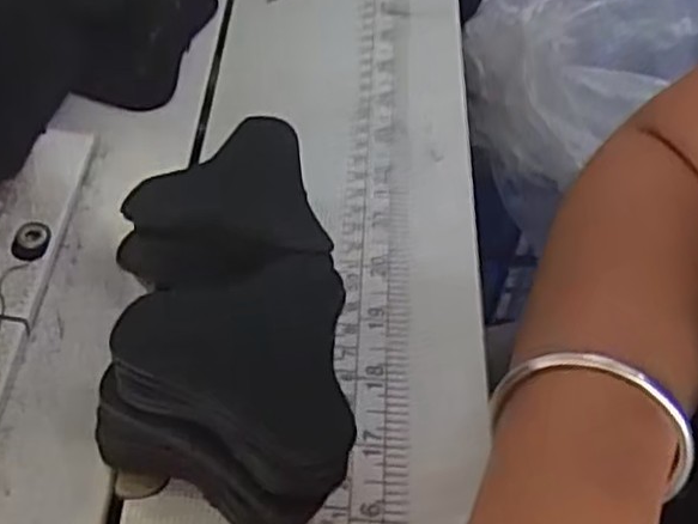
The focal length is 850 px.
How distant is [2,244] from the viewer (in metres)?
0.29

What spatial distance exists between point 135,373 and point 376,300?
0.370ft

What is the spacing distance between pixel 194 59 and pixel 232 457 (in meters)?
0.25

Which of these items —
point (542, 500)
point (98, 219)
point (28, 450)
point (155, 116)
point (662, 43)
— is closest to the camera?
point (542, 500)

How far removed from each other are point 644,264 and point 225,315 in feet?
0.50

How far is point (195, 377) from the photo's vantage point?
22.8cm

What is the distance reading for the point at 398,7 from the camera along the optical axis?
1.514ft

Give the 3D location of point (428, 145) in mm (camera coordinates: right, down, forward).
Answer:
(35, -52, 382)

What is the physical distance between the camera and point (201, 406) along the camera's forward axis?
225 mm

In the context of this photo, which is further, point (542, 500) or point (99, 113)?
point (99, 113)

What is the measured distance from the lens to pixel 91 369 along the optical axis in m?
0.28

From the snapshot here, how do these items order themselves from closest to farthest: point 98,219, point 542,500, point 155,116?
point 542,500 → point 98,219 → point 155,116

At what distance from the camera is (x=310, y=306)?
0.25 metres

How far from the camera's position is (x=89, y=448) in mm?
261

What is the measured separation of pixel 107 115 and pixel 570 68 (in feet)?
1.13

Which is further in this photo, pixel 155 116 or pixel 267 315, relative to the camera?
pixel 155 116

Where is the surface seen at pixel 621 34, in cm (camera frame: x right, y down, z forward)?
(22.1, -18.5, 69.7)

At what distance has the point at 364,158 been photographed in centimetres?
36.9

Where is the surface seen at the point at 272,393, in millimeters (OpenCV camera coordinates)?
(-21, 35, 228)

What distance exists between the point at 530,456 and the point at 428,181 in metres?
0.16

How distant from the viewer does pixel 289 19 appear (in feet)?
1.47

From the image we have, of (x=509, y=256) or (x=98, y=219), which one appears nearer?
(x=98, y=219)

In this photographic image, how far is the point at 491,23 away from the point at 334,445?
512 mm
